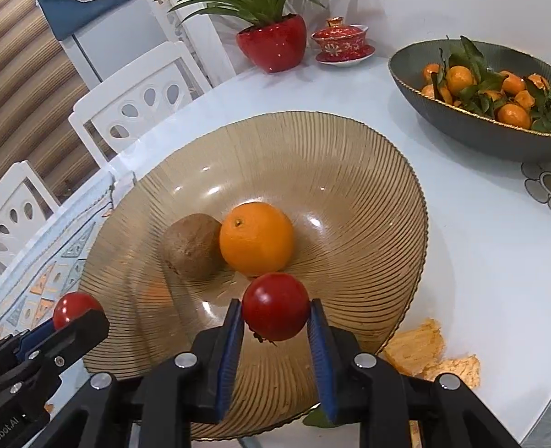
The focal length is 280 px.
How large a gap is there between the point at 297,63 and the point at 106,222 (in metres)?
0.52

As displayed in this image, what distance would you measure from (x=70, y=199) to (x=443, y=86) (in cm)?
74.3

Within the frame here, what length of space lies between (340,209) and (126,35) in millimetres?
1150

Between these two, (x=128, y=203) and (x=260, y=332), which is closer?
(x=260, y=332)

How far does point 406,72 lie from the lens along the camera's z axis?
28.7 cm

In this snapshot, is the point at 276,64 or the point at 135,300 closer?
the point at 135,300

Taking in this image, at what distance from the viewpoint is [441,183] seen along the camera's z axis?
23.3 cm

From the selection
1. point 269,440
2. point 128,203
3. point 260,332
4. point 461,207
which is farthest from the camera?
point 128,203

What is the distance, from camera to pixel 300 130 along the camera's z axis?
0.815 ft

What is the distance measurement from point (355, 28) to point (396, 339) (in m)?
0.51

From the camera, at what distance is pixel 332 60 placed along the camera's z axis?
0.45 metres

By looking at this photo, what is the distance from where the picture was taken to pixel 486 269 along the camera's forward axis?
167 mm

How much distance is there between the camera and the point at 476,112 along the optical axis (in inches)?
8.83

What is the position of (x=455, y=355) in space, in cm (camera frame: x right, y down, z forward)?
(11.6, 8.3, 14.0)

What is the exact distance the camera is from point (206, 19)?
55.3 centimetres

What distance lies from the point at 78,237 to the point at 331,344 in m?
0.43

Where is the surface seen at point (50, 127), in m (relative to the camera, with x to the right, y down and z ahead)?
(-1.406, -0.629, 1.284)

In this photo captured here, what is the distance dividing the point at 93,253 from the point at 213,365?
20.7cm

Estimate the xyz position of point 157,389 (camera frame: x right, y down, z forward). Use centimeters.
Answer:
(-3.1, 4.3, 6.1)

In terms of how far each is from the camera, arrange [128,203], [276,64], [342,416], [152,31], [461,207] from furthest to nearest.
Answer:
1. [152,31]
2. [276,64]
3. [128,203]
4. [461,207]
5. [342,416]

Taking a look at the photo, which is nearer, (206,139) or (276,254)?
(276,254)

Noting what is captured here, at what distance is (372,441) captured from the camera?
0.146 ft

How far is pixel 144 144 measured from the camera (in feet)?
1.77
